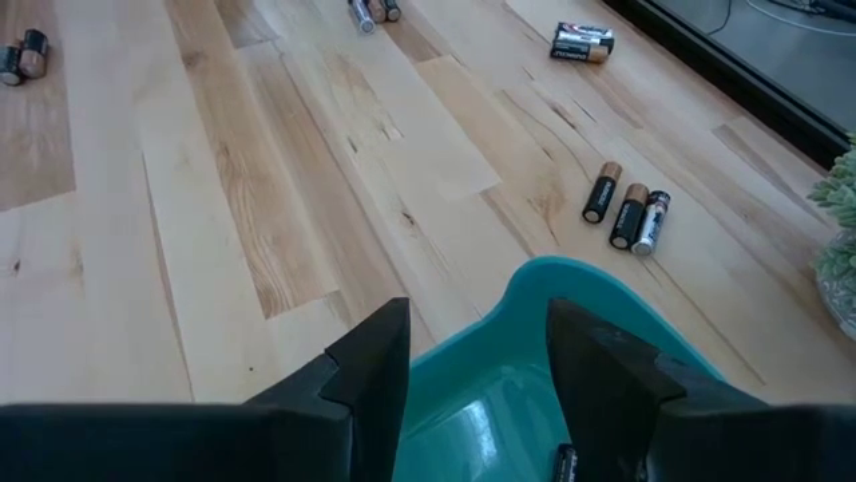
Camera's-eye view: which sideways move, right or left, would carry the gripper clear of the battery seen at [658, 198]?
A) left
B) right
A)
Would packing the battery seen at [658, 198] away shrink the tally of items left of the gripper in the camera's view?
A) no
B) yes
A)
